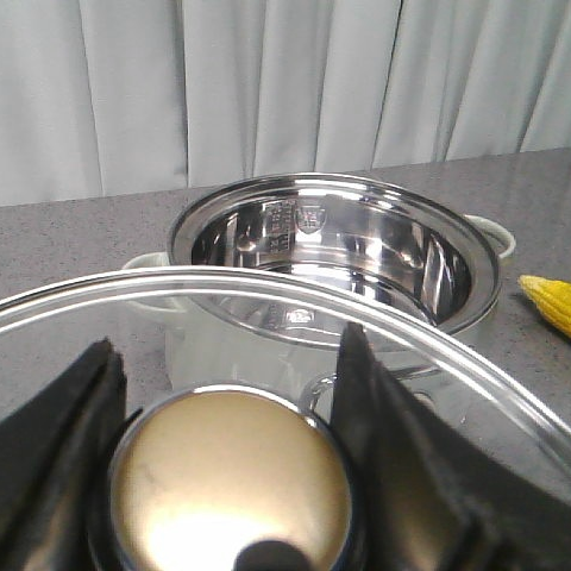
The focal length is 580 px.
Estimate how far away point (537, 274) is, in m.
0.641
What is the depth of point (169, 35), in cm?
69.3
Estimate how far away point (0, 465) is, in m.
0.075
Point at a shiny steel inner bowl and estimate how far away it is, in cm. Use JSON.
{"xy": [357, 234], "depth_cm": 52.1}
